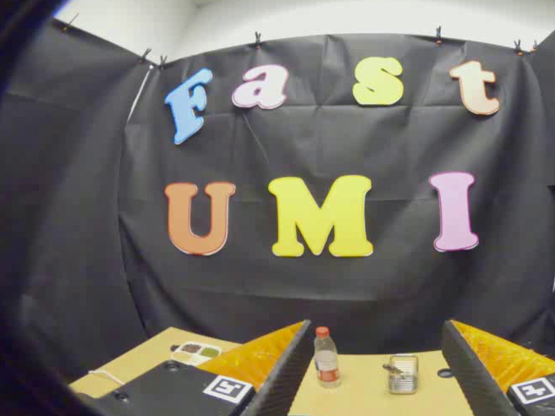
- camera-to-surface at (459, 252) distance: 766 mm
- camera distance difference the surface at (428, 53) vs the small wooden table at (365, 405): 341 mm
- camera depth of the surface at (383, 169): 871 mm
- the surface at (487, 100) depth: 717 mm
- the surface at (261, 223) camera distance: 982 mm
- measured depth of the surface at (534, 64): 577 mm
